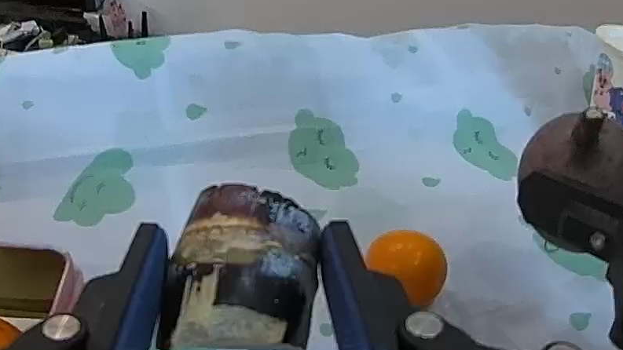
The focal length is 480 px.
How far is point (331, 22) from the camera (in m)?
1.36
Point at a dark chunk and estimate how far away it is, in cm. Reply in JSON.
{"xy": [242, 284], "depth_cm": 10.0}
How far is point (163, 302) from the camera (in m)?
0.10
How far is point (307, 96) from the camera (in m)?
0.33
